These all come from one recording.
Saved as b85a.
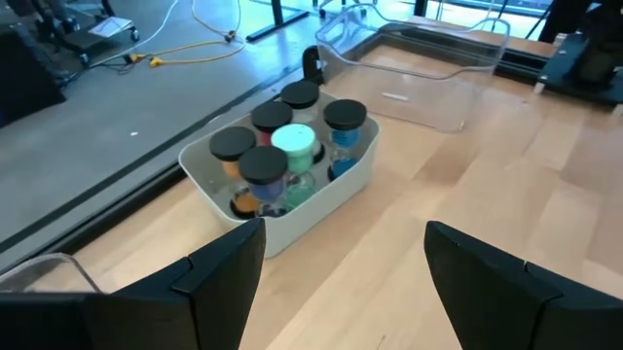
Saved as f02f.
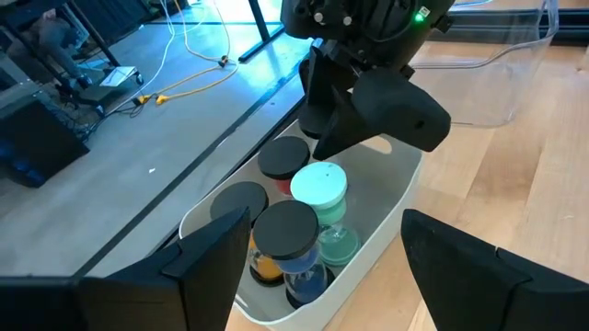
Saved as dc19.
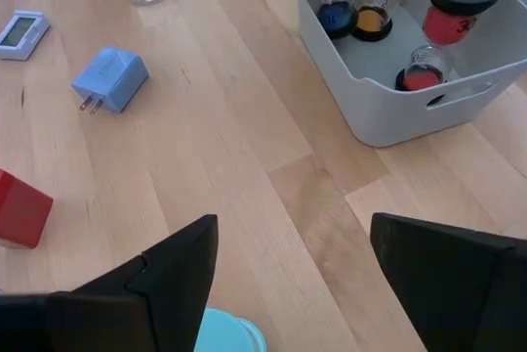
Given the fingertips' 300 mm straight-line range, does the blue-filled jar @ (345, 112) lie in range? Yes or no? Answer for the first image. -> Yes.
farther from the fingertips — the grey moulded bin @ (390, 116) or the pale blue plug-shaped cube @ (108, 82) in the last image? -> The pale blue plug-shaped cube.
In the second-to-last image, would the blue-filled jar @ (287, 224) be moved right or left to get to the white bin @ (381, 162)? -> Right.
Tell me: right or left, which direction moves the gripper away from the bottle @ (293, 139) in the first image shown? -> Right.
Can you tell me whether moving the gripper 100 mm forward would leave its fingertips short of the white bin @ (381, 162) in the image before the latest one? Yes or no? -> Yes.
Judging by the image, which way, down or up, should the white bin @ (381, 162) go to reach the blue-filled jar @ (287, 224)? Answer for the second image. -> Down.
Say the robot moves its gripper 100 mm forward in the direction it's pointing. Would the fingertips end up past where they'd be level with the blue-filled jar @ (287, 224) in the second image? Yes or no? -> Yes.
